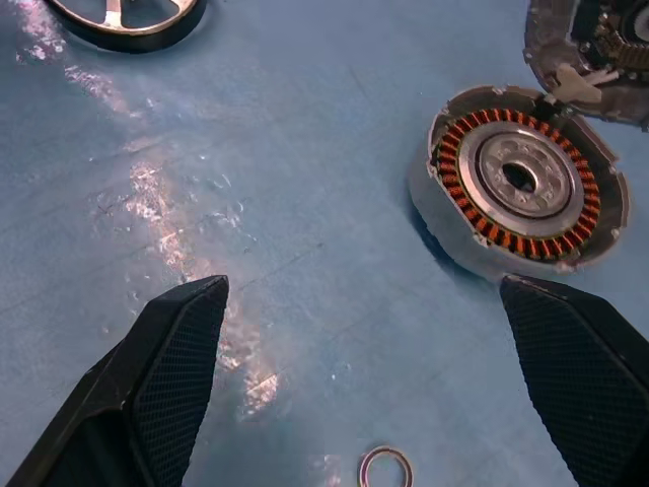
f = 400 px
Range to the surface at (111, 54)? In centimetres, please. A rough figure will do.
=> 21 centimetres
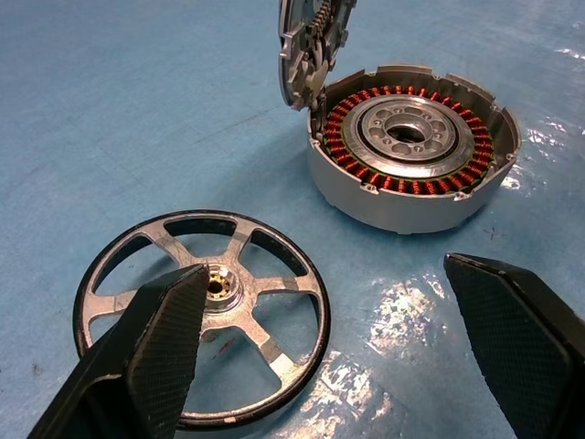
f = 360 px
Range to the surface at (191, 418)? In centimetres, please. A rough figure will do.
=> 10 centimetres
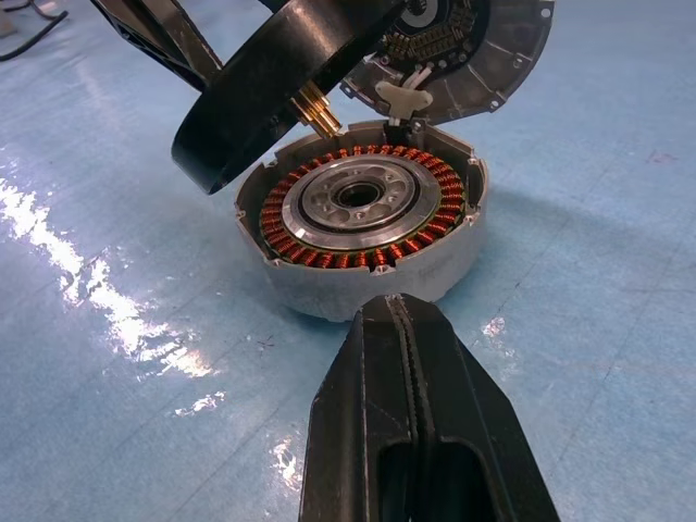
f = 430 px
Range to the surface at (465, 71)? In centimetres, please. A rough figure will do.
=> 16 centimetres
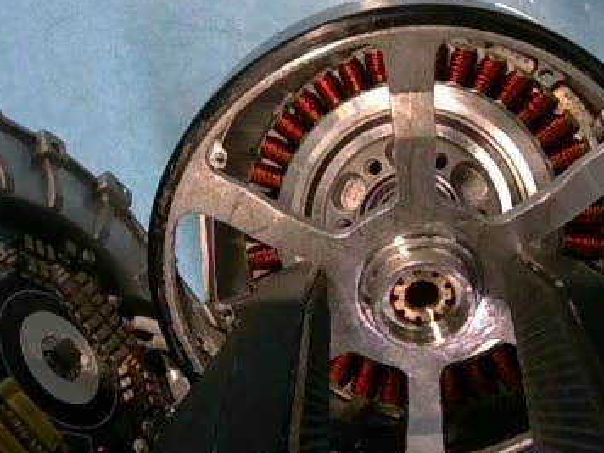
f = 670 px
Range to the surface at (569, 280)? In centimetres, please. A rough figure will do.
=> 8 centimetres
